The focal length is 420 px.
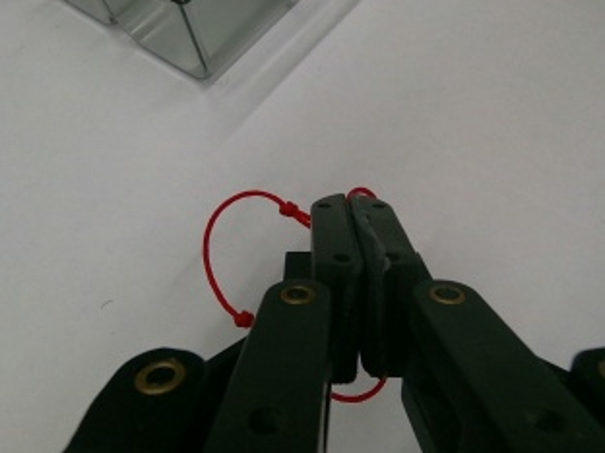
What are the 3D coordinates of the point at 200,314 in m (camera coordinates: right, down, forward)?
(-0.036, 0.031, 0.149)

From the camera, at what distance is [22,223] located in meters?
0.170

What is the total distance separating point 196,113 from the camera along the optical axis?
7.23 inches

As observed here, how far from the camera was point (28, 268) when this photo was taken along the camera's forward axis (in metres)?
0.162

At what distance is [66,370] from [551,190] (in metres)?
0.183

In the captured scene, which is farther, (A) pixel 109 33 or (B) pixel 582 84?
(A) pixel 109 33

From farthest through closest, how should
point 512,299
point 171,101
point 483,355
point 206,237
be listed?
point 171,101 > point 206,237 > point 512,299 > point 483,355

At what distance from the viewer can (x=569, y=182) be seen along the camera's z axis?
152 millimetres

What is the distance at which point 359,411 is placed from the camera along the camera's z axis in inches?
5.24

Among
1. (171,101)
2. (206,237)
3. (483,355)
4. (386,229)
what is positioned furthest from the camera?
(171,101)

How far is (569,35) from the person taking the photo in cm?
17.9

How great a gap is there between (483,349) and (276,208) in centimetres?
11.2

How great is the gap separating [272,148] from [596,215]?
124 millimetres

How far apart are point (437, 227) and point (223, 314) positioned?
0.082 meters

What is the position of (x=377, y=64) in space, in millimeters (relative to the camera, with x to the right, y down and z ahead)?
(33, -71, 182)

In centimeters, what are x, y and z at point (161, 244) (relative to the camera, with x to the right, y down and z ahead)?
(-5.3, 0.7, 16.1)

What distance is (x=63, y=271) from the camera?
160mm

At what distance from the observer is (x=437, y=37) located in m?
0.184

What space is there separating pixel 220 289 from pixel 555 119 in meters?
0.146

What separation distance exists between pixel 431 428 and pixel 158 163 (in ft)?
0.479

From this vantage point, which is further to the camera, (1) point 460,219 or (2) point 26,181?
(2) point 26,181

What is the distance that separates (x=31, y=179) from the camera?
0.177 meters

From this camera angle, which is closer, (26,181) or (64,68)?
(26,181)
